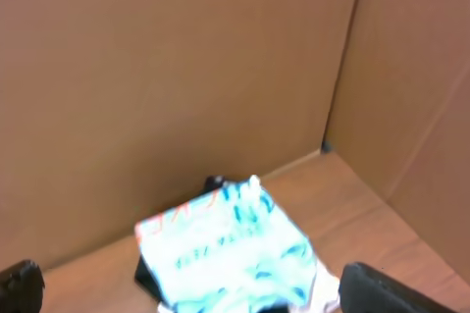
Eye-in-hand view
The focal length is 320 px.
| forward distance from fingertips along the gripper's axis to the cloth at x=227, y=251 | 29.7 cm |
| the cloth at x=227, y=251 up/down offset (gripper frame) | Down 24.1 cm |
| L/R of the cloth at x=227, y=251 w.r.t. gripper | Right |
